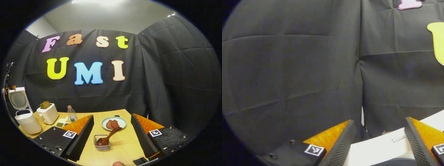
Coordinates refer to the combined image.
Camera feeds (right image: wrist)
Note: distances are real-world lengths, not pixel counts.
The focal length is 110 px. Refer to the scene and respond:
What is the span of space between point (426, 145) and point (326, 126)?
2.562 ft

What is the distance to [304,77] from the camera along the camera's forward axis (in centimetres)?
69.0

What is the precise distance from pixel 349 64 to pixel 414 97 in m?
0.55

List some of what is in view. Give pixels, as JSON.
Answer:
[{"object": "white rice cooker", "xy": [398, 144]}]

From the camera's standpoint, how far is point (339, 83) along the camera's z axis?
31.78 inches

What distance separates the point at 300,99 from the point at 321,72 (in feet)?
0.78

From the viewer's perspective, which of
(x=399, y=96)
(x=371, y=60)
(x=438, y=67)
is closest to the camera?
(x=438, y=67)

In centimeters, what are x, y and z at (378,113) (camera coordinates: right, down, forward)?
(33.8, 28.2, 80.2)

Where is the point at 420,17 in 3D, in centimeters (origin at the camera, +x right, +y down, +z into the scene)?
(50.4, -48.3, 41.7)

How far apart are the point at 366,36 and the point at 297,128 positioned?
93.8 cm

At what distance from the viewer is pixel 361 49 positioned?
86.3cm

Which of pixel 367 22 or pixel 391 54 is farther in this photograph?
pixel 367 22

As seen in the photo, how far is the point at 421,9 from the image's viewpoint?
0.39 meters

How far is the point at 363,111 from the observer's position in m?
0.93

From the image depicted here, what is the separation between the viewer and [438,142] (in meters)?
0.05

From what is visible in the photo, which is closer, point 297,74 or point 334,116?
point 297,74

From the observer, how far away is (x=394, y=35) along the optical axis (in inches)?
23.59

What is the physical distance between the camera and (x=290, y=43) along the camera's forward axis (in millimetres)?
612
